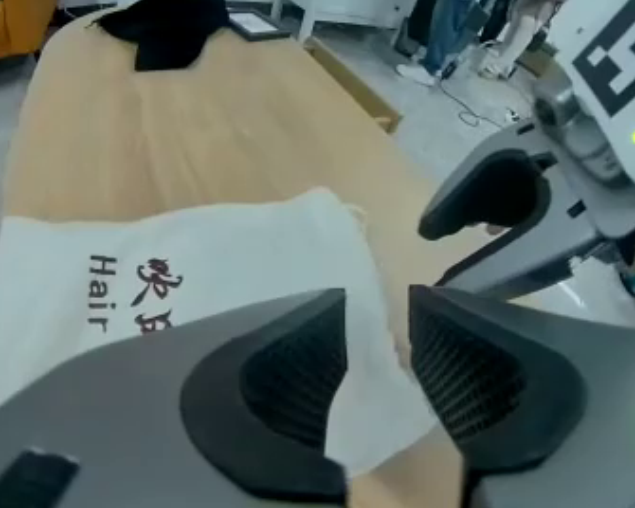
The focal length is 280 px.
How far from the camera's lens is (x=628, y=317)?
3.259 feet

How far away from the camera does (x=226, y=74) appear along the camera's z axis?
1.286 feet

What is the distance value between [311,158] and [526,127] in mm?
257

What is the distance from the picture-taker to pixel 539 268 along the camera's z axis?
115 millimetres

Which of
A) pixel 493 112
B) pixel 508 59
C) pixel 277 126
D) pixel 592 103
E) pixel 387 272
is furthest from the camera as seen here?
pixel 508 59

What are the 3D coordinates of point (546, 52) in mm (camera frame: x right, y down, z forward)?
(3093, -2561, 2386)

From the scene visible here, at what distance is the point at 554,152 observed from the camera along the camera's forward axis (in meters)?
0.114

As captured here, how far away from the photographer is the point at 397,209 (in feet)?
1.104

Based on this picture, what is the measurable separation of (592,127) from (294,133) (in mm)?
337

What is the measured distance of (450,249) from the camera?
1.055 feet

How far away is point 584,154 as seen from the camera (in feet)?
0.302

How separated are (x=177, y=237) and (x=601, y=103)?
294 millimetres

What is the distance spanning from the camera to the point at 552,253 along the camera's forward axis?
108 millimetres

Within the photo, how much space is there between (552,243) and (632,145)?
0.060 metres

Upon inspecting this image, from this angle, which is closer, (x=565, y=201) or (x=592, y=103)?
(x=592, y=103)

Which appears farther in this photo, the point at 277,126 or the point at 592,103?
the point at 277,126

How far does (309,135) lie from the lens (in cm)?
36.5

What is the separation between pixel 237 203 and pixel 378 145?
0.219m

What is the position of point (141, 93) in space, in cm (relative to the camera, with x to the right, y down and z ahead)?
(-25.3, -19.6, 33.3)

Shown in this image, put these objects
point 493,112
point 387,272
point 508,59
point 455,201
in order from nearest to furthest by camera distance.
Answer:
point 455,201
point 387,272
point 493,112
point 508,59

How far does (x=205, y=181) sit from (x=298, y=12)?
1.990 meters

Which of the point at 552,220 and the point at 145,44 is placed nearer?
the point at 552,220

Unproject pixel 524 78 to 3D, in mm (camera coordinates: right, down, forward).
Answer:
(2487, -1994, 2402)
